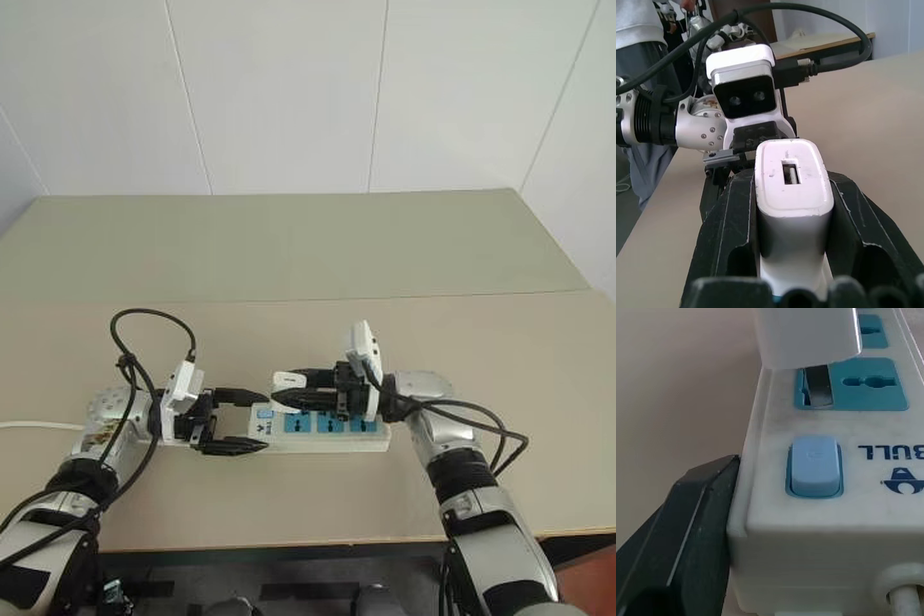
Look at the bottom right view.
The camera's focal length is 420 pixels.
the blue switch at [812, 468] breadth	1.2 cm
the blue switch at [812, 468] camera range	9.3 cm
